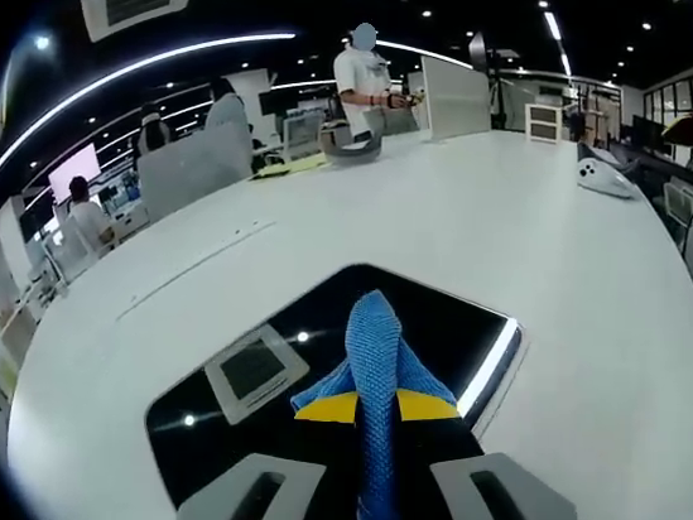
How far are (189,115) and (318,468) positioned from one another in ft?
22.090

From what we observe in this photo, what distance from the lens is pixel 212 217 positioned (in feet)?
1.780

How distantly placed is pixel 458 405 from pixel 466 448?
62 mm

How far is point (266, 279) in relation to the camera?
26.2 cm

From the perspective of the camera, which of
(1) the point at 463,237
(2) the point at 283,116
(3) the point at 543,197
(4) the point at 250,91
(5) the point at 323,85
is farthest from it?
(5) the point at 323,85

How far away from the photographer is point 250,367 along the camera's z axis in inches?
6.22

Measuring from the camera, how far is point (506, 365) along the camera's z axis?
121 millimetres

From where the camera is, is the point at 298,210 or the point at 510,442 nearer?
the point at 510,442

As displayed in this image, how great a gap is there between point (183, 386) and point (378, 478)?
15.0 cm

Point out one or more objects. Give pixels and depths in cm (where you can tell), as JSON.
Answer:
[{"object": "white table", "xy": [456, 206], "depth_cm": 33.5}, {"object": "blue cleaning cloth", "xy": [374, 345], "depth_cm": 12.1}, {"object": "mirror", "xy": [456, 327]}]

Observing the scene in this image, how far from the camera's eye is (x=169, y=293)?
285mm

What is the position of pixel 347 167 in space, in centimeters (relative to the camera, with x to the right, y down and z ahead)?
(0.0, -25.0, 69.0)

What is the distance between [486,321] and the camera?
15.3 centimetres

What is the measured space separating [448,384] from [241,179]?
107.3 cm

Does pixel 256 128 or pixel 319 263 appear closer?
pixel 319 263

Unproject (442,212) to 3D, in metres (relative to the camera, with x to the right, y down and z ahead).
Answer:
(0.122, -0.062, 0.323)

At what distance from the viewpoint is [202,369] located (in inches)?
6.35

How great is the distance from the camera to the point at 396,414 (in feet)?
0.278
